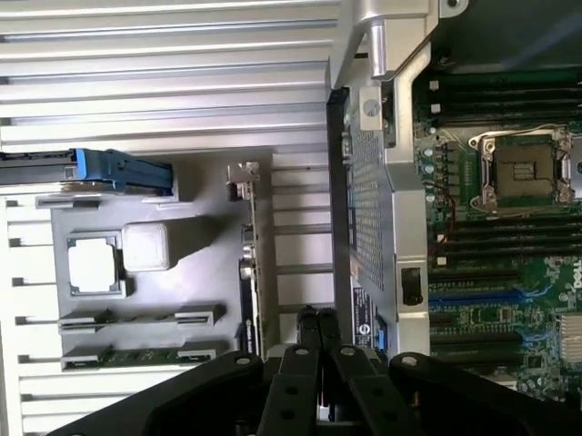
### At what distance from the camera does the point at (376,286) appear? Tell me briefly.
The depth of the point at (376,286) is 22.9 cm.

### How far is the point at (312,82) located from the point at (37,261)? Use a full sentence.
The distance of the point at (312,82) from the point at (37,261) is about 32.6 cm.

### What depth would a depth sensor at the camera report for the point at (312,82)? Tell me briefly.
The camera depth at the point at (312,82) is 35.0 cm.

